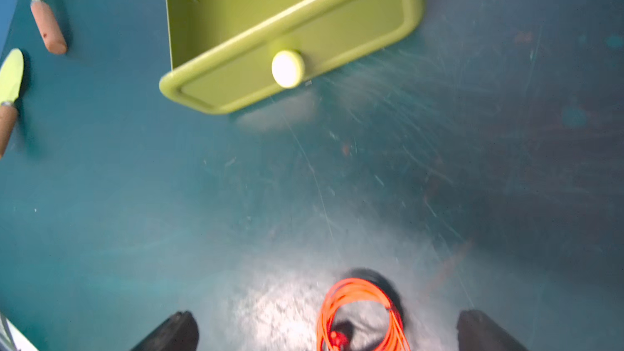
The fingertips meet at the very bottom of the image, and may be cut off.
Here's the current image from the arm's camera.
Need the vertical delta between the gripper's pointing axis and the round knob at (287,61) in tool coordinates. Measure in m.
Answer: 0.067m up
What's the along-axis gap between the gripper tips and the round knob at (287,61) in m?
Answer: 0.147m
How much left-right adjustment before the fingers are lined up with the round knob at (287,61) in m?
Answer: 0.023m to the left
